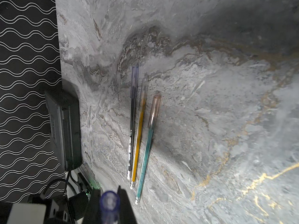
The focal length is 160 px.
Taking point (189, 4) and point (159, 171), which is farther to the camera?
point (159, 171)

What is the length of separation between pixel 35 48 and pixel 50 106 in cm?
22.0

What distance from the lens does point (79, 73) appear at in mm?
410

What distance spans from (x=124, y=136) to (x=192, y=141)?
13.7cm

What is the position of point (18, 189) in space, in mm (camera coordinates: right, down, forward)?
(-543, 304, 558)

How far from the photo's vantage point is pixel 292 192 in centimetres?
15.1

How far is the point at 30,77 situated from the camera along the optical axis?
0.503 meters

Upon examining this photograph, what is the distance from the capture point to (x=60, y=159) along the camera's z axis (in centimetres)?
48.3

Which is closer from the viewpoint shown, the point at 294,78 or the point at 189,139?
the point at 294,78

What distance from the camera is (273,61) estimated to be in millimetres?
145

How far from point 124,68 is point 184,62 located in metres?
0.113

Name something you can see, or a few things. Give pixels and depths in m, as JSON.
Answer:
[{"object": "tip cap", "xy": [110, 202], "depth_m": 0.076}]

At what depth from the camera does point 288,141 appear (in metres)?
0.147

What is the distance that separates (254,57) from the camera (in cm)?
15.2

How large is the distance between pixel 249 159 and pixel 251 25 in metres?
0.107

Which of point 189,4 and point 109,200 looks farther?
point 189,4

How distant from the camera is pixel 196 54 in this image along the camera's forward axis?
0.598 feet

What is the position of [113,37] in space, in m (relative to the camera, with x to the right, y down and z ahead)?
(-0.065, -0.126, 0.276)
